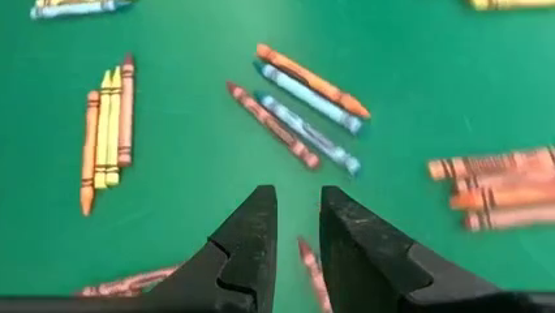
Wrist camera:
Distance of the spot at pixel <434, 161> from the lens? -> roughly 10.5 in
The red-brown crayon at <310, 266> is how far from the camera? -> roughly 10.1 in
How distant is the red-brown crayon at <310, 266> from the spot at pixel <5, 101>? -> roughly 10.8 in
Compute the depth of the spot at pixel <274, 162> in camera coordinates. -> roughly 11.1 in
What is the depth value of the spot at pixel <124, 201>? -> roughly 11.5 in
